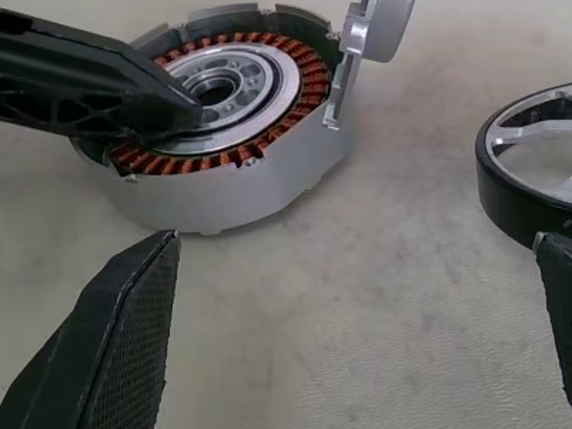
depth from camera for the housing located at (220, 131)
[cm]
15.7
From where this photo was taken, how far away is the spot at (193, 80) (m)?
0.177
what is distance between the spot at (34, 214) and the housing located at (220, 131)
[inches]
3.0
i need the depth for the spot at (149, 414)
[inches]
3.4
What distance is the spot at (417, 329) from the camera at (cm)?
13.6
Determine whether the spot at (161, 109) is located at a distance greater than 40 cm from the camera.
nope
